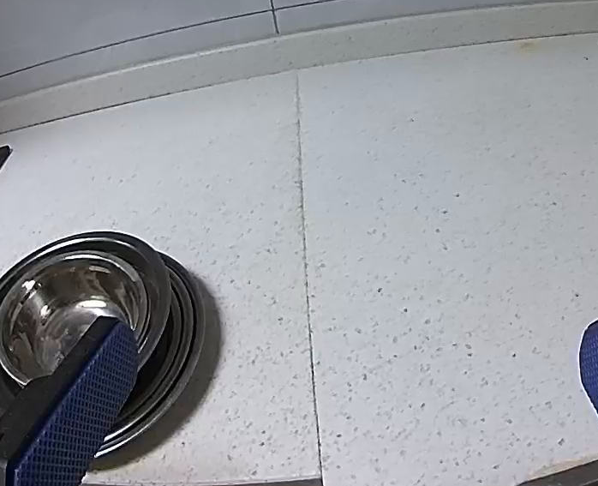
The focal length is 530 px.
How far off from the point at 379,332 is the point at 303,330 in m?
0.05

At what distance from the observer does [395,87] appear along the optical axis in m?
0.61

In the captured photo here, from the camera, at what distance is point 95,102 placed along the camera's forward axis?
716 millimetres

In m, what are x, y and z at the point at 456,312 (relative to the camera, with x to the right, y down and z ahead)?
(0.109, 0.051, 0.359)

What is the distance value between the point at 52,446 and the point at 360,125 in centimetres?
51.8

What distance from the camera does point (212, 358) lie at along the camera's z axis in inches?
14.51

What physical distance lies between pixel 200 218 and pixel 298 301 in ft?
0.48

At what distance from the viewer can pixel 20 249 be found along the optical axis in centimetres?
51.0

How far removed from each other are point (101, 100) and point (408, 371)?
597 millimetres

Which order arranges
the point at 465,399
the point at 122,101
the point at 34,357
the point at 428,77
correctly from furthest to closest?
the point at 122,101, the point at 428,77, the point at 34,357, the point at 465,399

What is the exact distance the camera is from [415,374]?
0.33 m

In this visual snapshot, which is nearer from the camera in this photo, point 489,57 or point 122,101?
point 489,57

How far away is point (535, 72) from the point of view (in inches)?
23.10

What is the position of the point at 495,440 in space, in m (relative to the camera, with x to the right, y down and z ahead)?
(0.113, 0.120, 0.283)

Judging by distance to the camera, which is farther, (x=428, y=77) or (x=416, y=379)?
(x=428, y=77)

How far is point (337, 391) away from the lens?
332mm

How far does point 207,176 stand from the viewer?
1.780 ft

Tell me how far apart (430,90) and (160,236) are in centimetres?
35.1

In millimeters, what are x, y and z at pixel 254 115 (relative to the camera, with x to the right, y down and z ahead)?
(-55, -152, 619)

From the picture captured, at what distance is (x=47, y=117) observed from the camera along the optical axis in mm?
728

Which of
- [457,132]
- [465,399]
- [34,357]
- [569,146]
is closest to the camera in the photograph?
[465,399]

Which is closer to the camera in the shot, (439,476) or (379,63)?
(439,476)

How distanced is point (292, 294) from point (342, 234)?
0.241 feet
